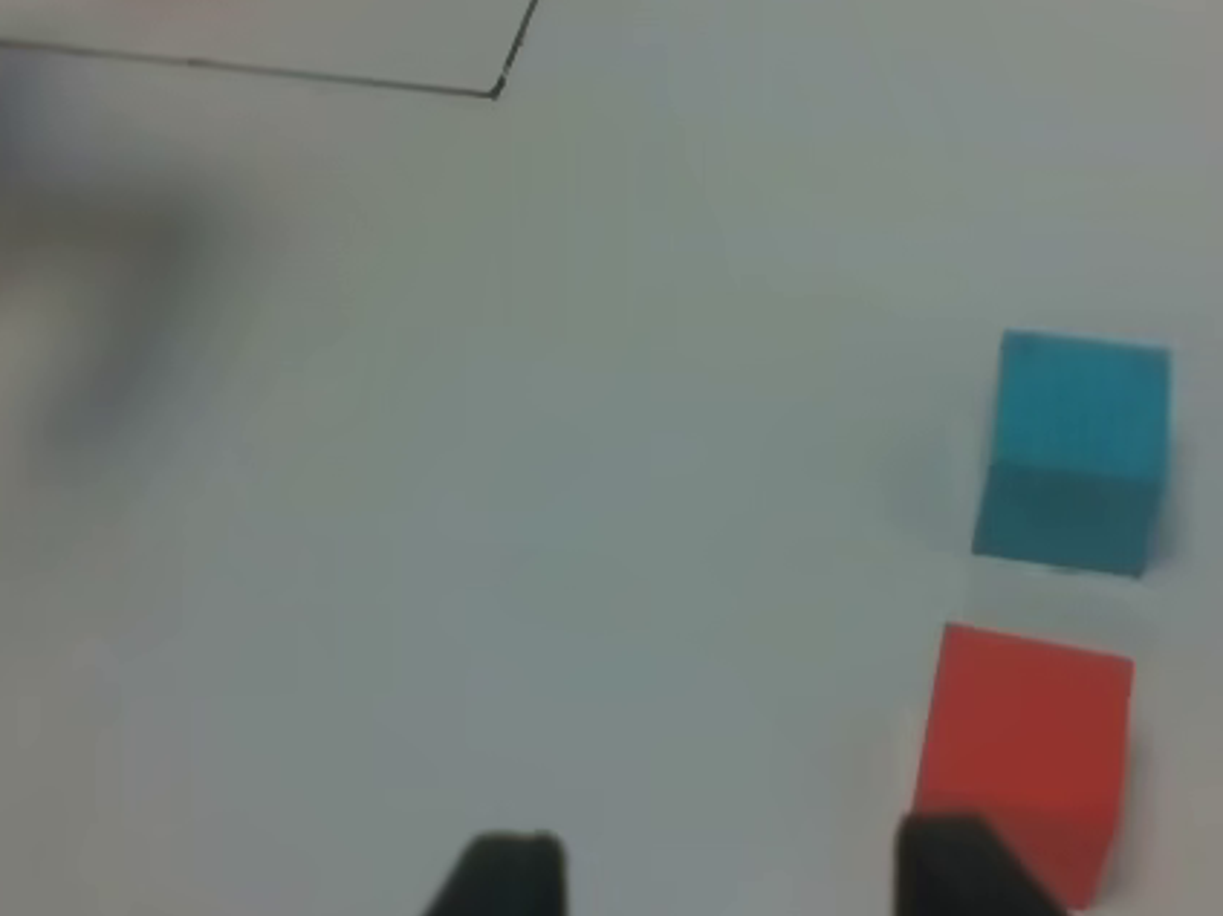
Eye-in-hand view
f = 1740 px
- Does the blue cube at (1085, 405) stay within the width that fits between gripper fingers opened to 7.4 centimeters? (Y/N)
= Y
- To get the blue cube at (1085, 405) to the horizontal middle of the wrist-camera image, which way does it need to be moved sideways?
= left
